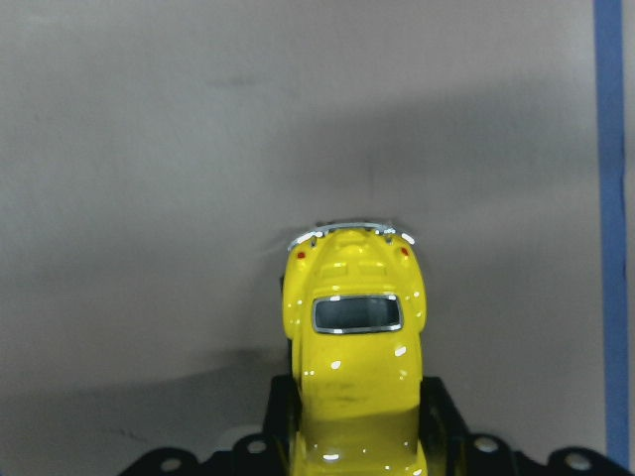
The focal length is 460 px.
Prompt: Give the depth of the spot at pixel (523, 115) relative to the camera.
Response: Roughly 6.2 in.

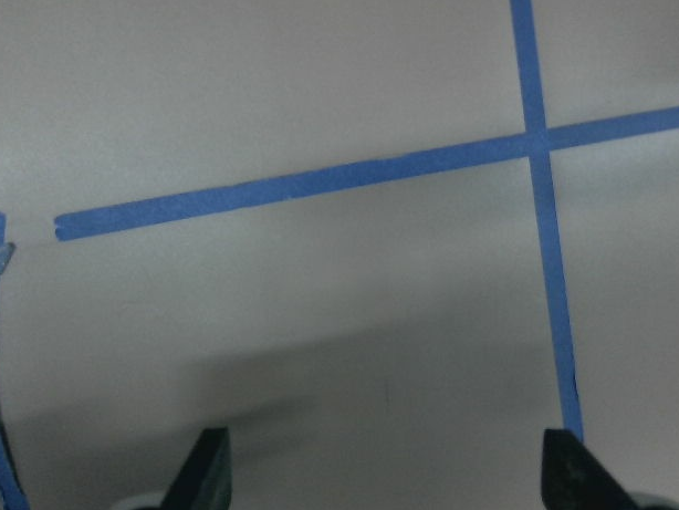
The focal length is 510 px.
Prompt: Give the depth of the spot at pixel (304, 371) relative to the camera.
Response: Roughly 8.7 in.

